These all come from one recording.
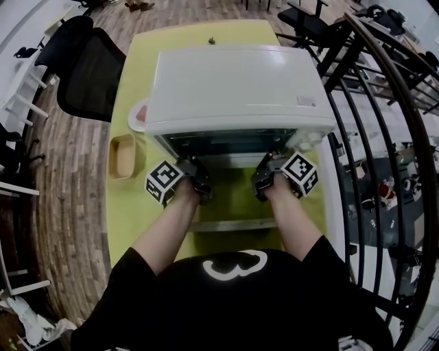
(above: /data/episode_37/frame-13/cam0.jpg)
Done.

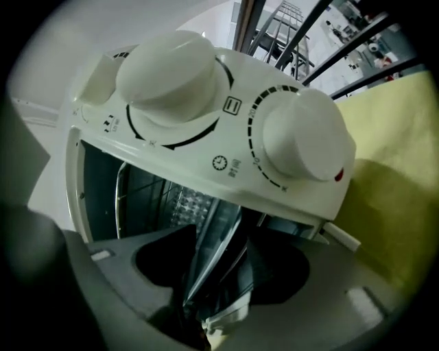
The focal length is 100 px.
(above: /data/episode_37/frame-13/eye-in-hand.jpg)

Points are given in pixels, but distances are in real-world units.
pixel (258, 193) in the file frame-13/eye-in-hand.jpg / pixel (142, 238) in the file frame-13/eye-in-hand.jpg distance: 6 centimeters
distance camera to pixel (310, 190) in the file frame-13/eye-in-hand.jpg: 5 centimeters
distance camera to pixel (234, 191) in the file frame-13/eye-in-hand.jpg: 5 centimeters
